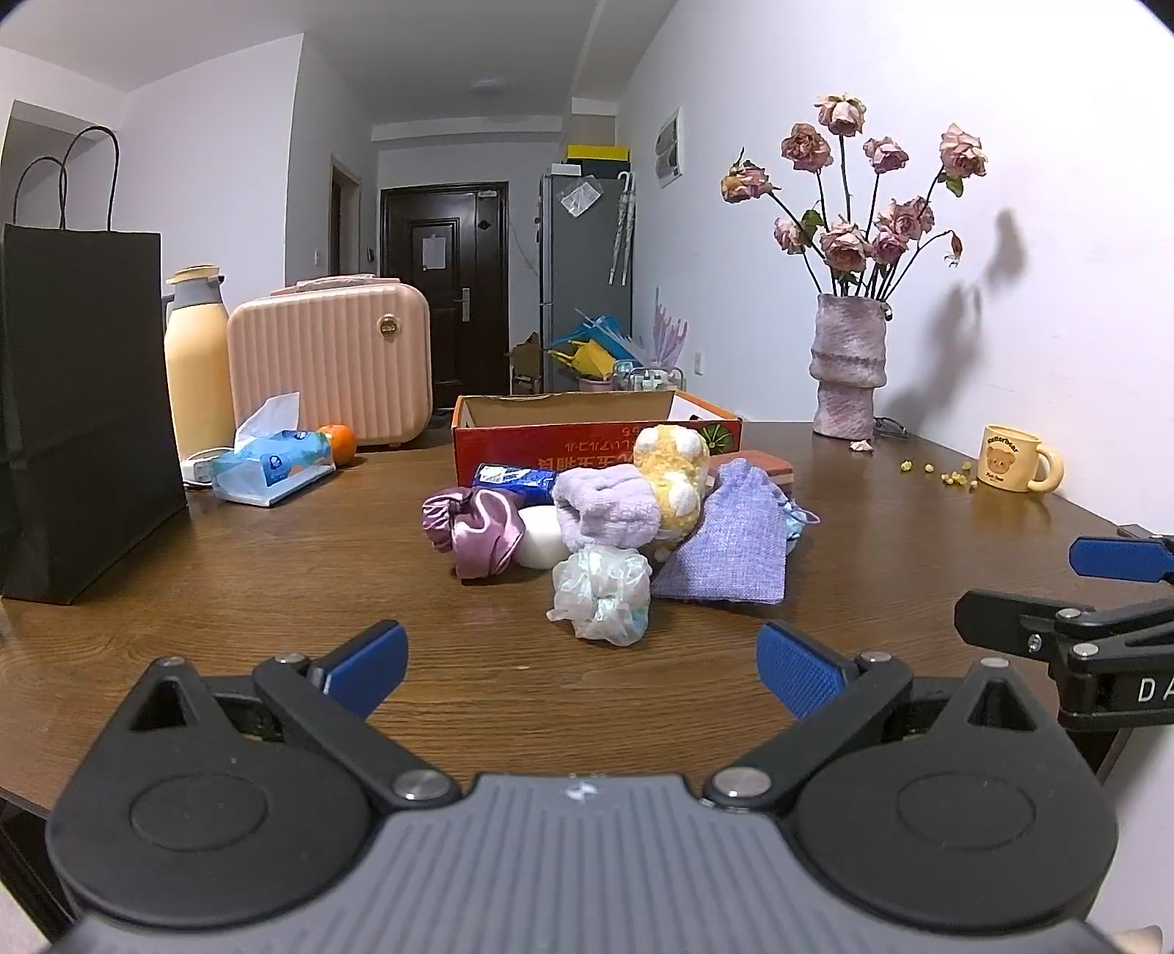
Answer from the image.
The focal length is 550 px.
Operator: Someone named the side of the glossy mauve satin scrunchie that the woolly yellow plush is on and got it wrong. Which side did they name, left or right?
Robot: Left
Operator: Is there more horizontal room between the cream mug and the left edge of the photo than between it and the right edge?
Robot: Yes
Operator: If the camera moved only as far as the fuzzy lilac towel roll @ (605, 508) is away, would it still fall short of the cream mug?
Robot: Yes
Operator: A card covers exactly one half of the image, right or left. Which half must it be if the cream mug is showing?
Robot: Left
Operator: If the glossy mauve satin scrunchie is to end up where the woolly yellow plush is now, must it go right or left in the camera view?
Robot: Right
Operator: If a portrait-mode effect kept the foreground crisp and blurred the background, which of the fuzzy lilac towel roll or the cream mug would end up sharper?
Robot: The fuzzy lilac towel roll
